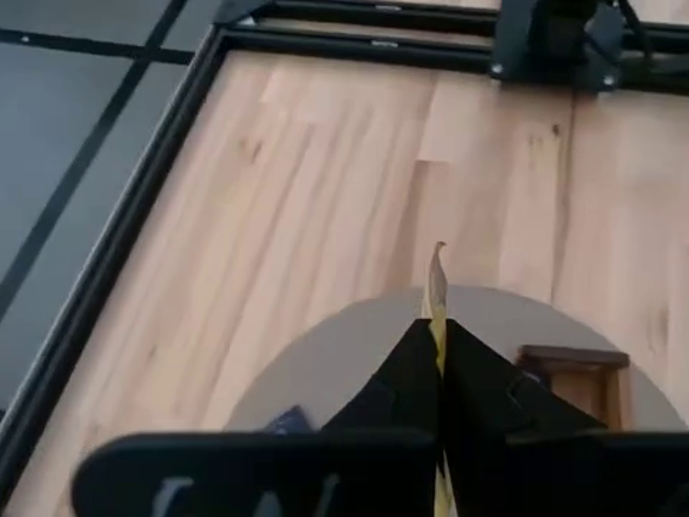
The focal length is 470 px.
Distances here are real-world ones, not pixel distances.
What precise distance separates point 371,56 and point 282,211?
20.3 centimetres

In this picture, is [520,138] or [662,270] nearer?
[662,270]

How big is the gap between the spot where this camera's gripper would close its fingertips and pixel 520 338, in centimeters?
28.1

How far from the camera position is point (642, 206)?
38.6 cm

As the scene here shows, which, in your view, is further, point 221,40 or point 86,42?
point 86,42

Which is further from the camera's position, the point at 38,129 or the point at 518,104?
the point at 38,129

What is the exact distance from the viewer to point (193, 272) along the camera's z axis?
444 mm

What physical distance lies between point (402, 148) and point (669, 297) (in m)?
0.27

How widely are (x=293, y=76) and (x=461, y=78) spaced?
184 mm

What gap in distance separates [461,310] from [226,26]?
42.0 centimetres

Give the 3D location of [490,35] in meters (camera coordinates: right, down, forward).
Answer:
(0.156, -0.239, 0.483)

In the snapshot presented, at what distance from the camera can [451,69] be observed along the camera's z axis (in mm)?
484

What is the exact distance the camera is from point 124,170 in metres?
1.64

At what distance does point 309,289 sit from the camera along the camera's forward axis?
16.32 inches

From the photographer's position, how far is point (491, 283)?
38.4cm

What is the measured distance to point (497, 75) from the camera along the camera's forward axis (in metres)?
0.45

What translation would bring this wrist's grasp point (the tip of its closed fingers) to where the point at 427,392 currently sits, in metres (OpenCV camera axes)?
(-0.009, 0.000, -0.039)

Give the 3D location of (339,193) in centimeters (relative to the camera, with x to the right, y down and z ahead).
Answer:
(-0.4, -6.2, 44.9)

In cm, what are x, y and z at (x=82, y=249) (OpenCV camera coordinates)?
(-80.9, -2.8, 153.2)

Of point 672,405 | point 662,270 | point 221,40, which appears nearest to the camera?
point 672,405

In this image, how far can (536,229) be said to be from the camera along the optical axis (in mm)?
396

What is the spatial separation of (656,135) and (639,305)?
0.572ft

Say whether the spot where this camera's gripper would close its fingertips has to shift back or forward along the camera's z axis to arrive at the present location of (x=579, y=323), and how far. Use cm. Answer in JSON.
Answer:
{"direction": "forward", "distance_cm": 24.5}

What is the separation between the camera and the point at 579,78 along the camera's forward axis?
42.7 cm

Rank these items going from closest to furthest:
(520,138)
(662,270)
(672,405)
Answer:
1. (672,405)
2. (662,270)
3. (520,138)

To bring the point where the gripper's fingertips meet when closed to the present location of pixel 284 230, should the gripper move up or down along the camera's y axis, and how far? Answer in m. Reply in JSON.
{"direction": "up", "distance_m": 0.046}

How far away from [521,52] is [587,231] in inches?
7.63
